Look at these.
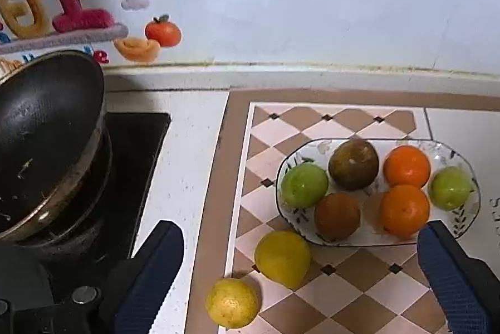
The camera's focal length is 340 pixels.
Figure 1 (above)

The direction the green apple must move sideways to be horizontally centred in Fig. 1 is left.
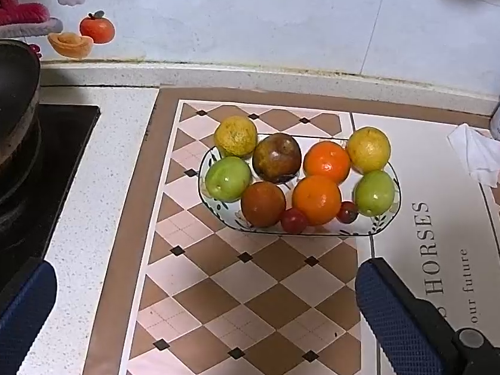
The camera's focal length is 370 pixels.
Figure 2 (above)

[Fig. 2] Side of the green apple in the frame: right.
